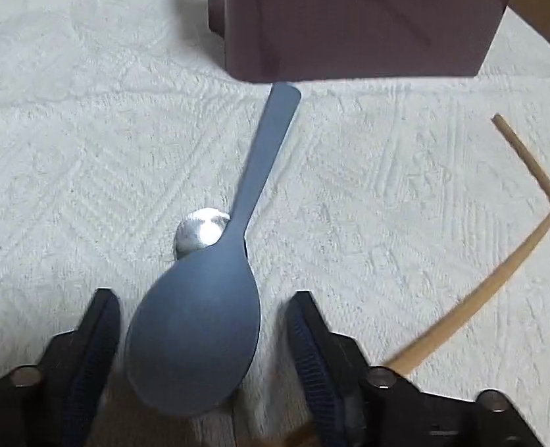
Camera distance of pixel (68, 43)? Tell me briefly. Looks like 20.3cm.
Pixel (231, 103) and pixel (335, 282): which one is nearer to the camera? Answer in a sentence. Pixel (335, 282) sits closer.
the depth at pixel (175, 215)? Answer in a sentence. Its depth is about 14.7cm.
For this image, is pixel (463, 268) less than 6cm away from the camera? No
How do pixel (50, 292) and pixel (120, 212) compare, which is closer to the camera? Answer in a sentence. It looks like pixel (50, 292) is nearer.
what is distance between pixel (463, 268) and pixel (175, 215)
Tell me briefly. About 11.7cm.
